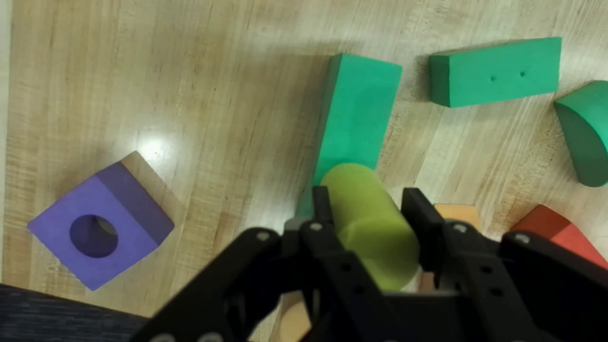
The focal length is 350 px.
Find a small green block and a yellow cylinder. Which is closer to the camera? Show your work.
Small green block: at (499, 71), depth ≈ 24.0 cm
Yellow cylinder: at (370, 237), depth ≈ 14.4 cm
Depths: 14.4 < 24.0
Closer to the camera: yellow cylinder
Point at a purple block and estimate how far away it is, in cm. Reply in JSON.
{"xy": [128, 223], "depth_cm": 27.1}
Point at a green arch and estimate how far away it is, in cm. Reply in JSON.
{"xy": [359, 114], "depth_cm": 21.0}
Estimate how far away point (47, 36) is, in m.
0.275
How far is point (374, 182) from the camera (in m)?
0.185
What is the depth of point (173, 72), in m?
0.280
